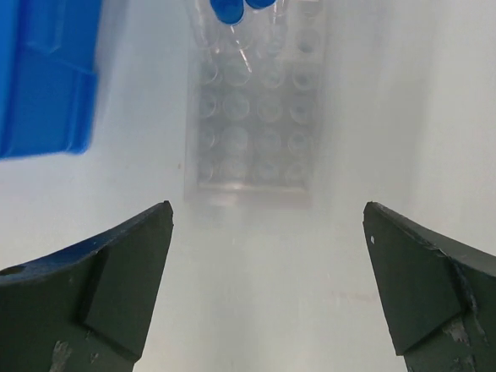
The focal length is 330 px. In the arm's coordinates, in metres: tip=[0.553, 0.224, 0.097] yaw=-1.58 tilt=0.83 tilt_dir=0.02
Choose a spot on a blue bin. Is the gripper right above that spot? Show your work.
Blue bin: pixel (47, 4)
Going straight down, the gripper lands at: (272, 189)
Error right in the image ≈ -0.101 m
Error up in the image ≈ 0.094 m
Image right, in the arm's axes = (cos(yaw), sin(yaw)) = (cos(-1.58), sin(-1.58)) = (-0.009, -1.000)
Image up, in the arm's axes = (-sin(yaw), cos(yaw)) = (1.000, -0.009)
Move = error right × image right + error up × image up = -0.101 × (-0.009, -1.000) + 0.094 × (1.000, -0.009) = (0.095, 0.100) m
New position = tip + move = (0.553, 0.224) + (0.095, 0.100) = (0.648, 0.324) m
Length of the move = √(0.095² + 0.100²) = 0.138 m
Lined up (within 0.02 m)? 0.138 ≥ 0.02, so no
